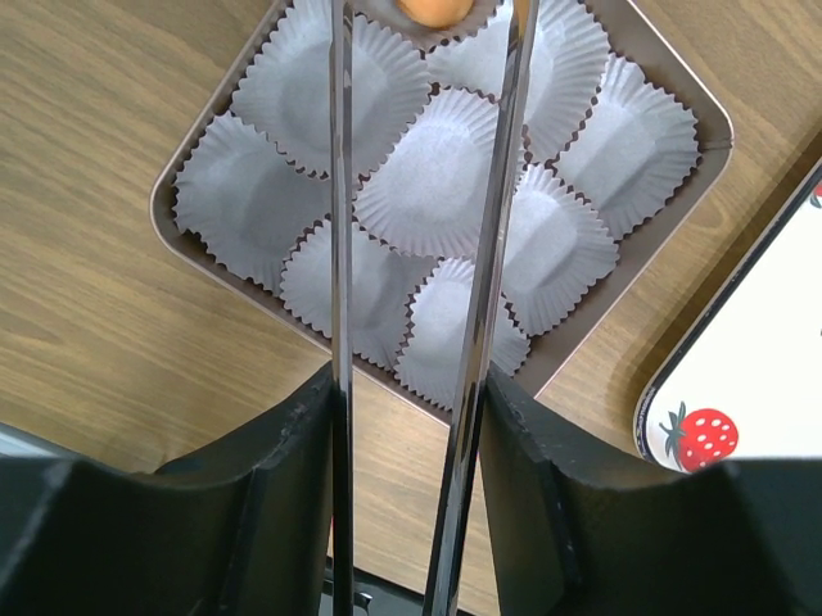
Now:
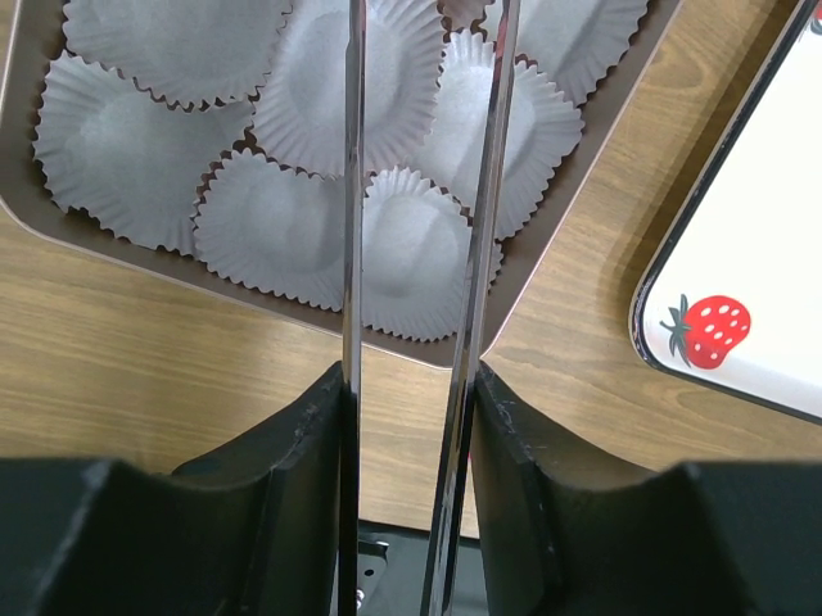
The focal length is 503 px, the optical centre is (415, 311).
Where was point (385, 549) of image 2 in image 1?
[368, 602]
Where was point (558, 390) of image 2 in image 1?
hidden
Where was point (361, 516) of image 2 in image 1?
[353, 562]
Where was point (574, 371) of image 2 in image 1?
hidden
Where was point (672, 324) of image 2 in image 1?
[669, 427]
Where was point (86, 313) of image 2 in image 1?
[162, 317]
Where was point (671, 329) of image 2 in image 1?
[668, 431]
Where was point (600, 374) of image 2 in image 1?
hidden
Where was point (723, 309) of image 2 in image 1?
[715, 423]
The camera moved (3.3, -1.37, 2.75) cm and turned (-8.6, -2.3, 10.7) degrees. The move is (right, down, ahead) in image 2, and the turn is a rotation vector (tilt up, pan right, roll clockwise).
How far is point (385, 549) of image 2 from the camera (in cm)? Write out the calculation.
Match in image 1: (368, 602)
Lens distortion: small
Corrected for the turn = (368, 602) rotated by (8.6, 2.3, -10.7) degrees = (435, 510)
Disparity in x = 435 - 385 = 50 px
Pixels from centre = 435 - 415 = 20 px
Depth = (focal length · move right - pixels from centre · move ahead) / disparity = (503 · 3.3 - 20 · 2.75) / 50 = (1659.9 - 55) / 50 = 1604.9 / 50 = 32.1 cm
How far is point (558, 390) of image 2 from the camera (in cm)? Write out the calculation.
Match in image 1: hidden, so can't triangulate
Estimated depth ≈ 30.2 cm
